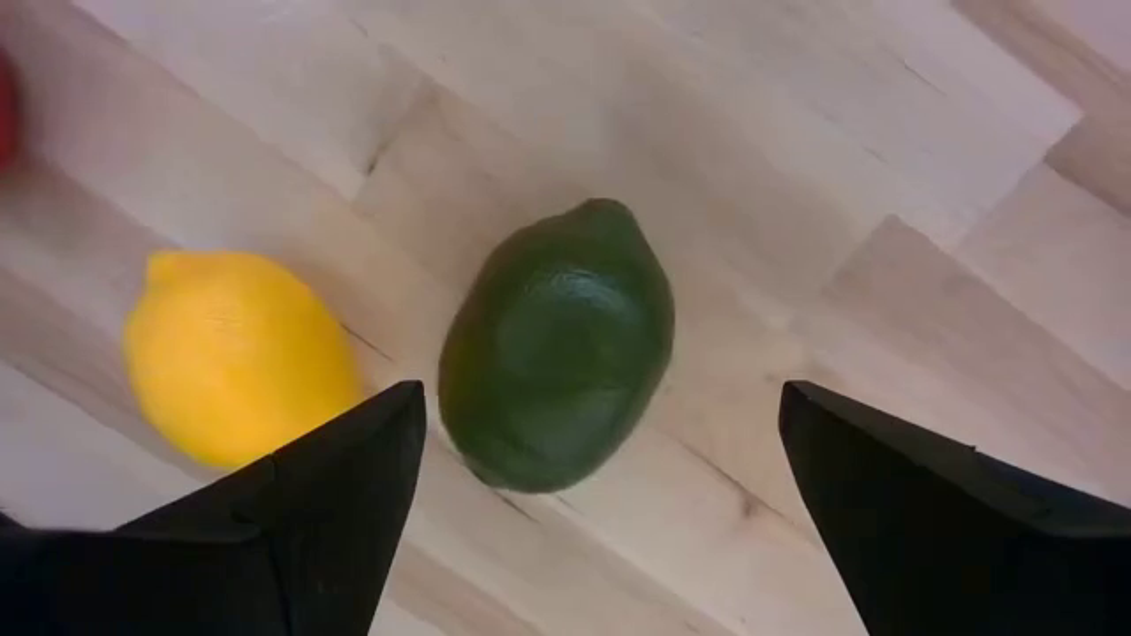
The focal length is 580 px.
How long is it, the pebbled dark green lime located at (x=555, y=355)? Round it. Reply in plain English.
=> At full length, the pebbled dark green lime located at (x=555, y=355) measures close to 0.07m.
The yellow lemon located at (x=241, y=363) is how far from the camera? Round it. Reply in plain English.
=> The estimated depth of the yellow lemon located at (x=241, y=363) from the camera is 0.14m.
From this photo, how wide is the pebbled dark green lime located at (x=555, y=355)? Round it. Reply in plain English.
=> The pebbled dark green lime located at (x=555, y=355) has a width of 0.05m.
